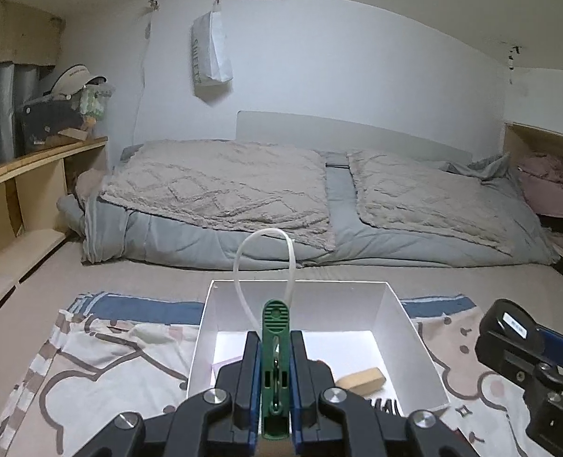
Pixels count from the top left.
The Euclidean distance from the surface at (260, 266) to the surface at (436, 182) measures 0.732 m.
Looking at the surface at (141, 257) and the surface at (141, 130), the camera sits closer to the surface at (141, 257).
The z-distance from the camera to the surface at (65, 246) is 0.739 m.
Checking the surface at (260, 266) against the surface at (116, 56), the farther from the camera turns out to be the surface at (116, 56).
